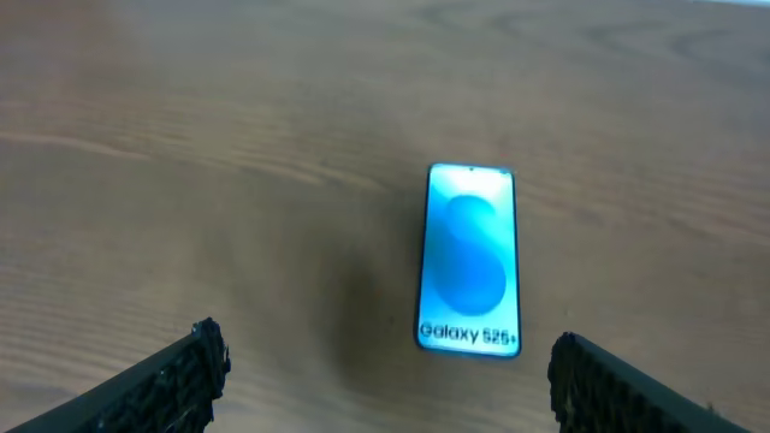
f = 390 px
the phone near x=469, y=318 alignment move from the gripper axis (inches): right by 2.3 and down by 4.6
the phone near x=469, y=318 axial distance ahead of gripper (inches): 5.9
